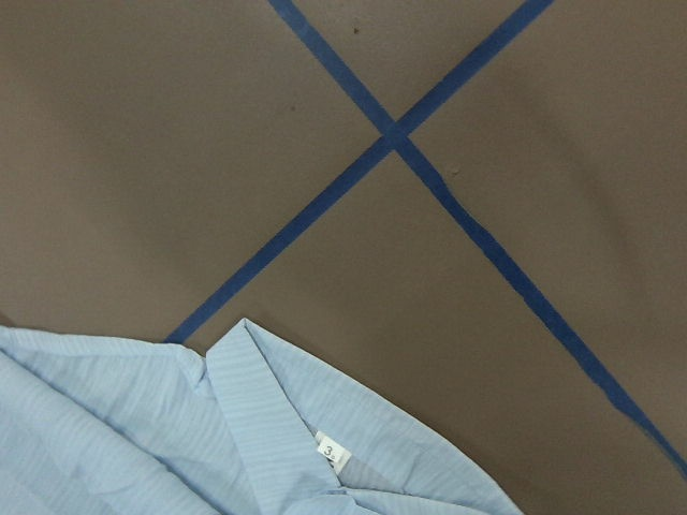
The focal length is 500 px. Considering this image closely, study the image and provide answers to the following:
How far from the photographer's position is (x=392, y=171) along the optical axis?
0.28 meters

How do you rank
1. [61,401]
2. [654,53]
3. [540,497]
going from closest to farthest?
[654,53] → [540,497] → [61,401]

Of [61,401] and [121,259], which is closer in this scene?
[121,259]

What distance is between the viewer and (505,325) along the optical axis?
10.91 inches

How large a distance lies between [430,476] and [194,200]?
0.22m

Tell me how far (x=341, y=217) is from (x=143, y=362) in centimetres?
16.8

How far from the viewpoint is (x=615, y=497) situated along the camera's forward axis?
0.907 feet

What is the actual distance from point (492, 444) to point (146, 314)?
0.757 ft

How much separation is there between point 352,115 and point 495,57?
81 millimetres

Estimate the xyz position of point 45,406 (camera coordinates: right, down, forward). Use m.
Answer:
(-0.216, 0.109, 0.357)

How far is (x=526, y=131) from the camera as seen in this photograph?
0.26m

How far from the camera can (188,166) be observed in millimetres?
305

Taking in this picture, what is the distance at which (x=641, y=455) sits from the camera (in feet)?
0.89

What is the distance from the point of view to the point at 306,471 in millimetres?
316

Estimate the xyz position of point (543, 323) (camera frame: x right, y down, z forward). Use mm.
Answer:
(109, 37, 272)

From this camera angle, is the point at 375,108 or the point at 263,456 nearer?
the point at 375,108

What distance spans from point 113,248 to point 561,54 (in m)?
0.29

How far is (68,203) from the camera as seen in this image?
0.33 meters

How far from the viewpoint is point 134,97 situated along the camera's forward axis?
0.31 meters

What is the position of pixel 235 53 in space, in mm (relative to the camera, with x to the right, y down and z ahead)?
(-64, -119, 291)

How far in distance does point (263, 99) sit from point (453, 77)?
0.11 metres

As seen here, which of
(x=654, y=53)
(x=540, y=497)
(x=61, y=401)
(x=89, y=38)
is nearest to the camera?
(x=654, y=53)

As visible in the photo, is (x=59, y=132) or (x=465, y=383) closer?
(x=465, y=383)
